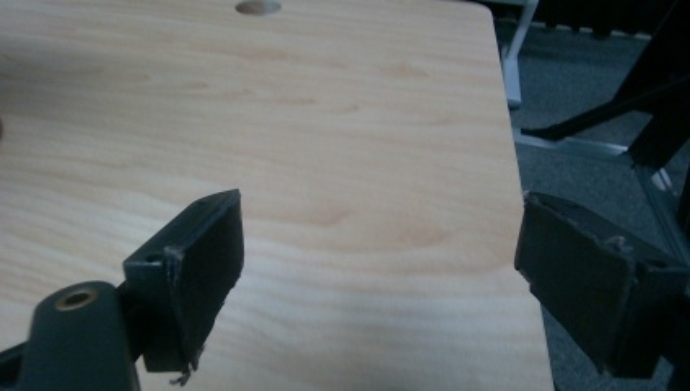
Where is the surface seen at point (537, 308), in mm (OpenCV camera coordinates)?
(85, 50, 154)

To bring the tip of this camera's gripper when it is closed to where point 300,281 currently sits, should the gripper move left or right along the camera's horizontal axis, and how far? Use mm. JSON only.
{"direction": "left", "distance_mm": 29}

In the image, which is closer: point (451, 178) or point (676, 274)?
point (676, 274)

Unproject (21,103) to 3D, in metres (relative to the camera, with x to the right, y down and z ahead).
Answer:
(-0.228, -0.065, 0.248)

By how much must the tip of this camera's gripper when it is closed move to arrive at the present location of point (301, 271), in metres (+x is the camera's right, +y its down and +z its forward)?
(-0.029, 0.029, 0.052)

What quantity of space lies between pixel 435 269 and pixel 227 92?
7.87 inches

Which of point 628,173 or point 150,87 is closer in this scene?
point 150,87

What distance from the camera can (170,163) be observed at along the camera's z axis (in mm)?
211

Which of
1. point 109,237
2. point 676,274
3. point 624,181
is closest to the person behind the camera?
point 676,274

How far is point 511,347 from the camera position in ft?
0.47

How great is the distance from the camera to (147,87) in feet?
0.88

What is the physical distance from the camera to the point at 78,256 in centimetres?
16.5

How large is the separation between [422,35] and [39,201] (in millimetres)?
329

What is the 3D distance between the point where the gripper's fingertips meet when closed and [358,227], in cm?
7.1

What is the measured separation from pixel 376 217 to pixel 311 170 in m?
0.05

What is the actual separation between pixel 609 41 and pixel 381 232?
2.26 m

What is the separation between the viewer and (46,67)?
11.14 inches

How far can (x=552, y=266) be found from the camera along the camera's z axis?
0.08 m

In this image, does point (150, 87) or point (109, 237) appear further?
point (150, 87)

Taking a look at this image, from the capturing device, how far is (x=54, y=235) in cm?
17.3

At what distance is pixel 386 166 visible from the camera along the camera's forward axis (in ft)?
0.70

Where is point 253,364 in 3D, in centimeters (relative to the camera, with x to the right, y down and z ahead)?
(-3.5, 6.5, 13.6)

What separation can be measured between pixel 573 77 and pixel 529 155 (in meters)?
0.66

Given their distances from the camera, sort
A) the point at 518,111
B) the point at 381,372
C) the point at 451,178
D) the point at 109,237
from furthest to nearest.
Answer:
1. the point at 518,111
2. the point at 451,178
3. the point at 109,237
4. the point at 381,372

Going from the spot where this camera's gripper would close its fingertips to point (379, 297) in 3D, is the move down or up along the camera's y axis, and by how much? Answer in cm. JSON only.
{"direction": "down", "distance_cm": 3.9}

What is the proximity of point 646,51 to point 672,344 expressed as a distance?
1.34 metres

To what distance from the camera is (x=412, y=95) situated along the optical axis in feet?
0.89
